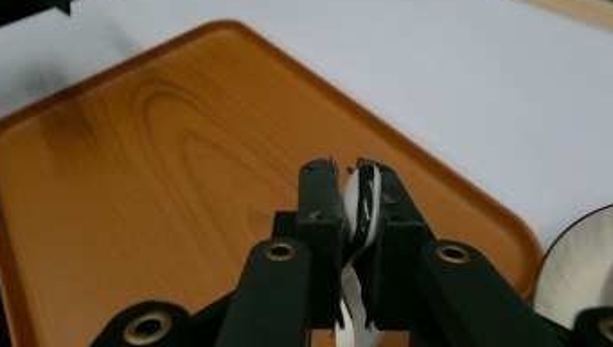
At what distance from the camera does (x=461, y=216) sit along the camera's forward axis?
0.248 metres

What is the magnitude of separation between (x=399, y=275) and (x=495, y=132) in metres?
0.253

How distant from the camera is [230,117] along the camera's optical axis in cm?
33.2

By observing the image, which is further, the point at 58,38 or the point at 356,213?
the point at 58,38

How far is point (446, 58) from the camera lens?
13.91 inches

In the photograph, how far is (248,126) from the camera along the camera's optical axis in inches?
12.72

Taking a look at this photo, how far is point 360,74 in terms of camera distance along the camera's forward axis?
35.2cm

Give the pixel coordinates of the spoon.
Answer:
[362,205]

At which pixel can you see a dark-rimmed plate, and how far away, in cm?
(588,249), 19.0 cm

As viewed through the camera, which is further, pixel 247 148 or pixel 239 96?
pixel 239 96

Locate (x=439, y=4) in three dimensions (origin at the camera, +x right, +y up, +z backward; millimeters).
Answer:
(143, 182, -412)

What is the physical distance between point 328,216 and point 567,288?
163 mm

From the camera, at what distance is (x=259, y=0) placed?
461 mm

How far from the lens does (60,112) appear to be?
1.194 ft

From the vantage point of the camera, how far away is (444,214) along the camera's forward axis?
25.0cm

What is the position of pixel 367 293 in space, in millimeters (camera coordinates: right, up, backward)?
(13, -25, -83)

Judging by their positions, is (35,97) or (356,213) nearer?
(356,213)

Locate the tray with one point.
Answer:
(148, 178)

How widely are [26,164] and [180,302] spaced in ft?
0.666

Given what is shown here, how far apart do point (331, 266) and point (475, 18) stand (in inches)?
15.43
